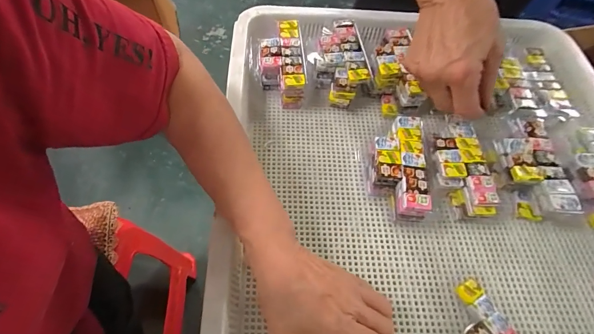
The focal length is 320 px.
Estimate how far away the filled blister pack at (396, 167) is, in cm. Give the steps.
Opposite edges: (399, 115), (412, 219)
Actual size ≈ 12.1 cm
Apparent size = sqrt((412 - 399)^2 + (219 - 115)^2) = 105 px
Depth = focal length * actual size / apparent size = 320 * 12.1 / 105 = 36.9 cm
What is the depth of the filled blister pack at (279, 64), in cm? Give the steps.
Opposite edges: (280, 20), (288, 108)
Actual size ≈ 12.0 cm
Apparent size = sqrt((288 - 280)^2 + (108 - 20)^2) = 88 px
Depth = focal length * actual size / apparent size = 320 * 12.0 / 88 = 43.6 cm
